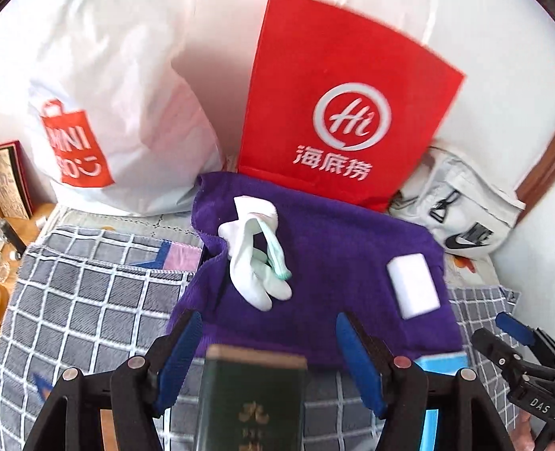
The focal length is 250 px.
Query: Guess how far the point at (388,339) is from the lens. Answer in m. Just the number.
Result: 0.250
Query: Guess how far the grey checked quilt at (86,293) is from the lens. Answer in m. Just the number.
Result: 0.203
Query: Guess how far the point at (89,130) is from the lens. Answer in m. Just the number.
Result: 0.147
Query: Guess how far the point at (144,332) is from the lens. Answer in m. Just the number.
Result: 0.199
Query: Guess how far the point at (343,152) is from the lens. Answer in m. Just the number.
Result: 0.281
